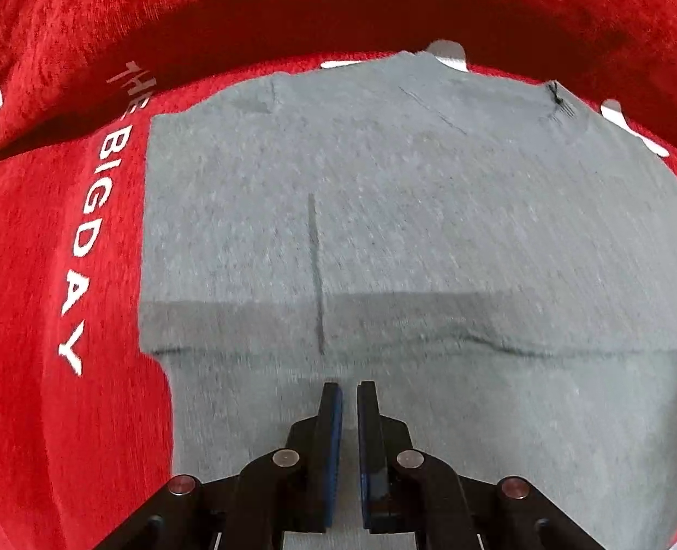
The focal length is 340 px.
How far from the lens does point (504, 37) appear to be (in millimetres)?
190

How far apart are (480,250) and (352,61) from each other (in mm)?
180

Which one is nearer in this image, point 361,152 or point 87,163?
point 361,152

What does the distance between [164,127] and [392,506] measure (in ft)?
0.774

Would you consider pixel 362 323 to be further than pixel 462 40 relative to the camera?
No

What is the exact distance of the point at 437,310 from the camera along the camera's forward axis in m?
0.155

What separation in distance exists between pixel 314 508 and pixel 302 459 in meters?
0.016

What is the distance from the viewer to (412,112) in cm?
19.1

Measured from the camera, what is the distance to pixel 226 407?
13.7cm

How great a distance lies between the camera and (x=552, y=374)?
0.148 meters

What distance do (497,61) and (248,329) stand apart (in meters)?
0.277

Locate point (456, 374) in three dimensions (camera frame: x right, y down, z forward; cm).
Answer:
(5.5, 4.6, 14.7)

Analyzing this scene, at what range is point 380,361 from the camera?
0.482 feet

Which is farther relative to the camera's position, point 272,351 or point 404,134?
point 404,134

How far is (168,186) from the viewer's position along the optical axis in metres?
0.174

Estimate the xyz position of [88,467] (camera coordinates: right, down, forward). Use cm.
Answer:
(-16.8, 12.1, 14.9)

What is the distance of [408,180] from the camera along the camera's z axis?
175mm

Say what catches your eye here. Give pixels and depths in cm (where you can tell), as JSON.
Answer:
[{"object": "grey knitted sweater", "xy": [403, 217], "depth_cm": 16.8}, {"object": "red cloth", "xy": [37, 288]}]
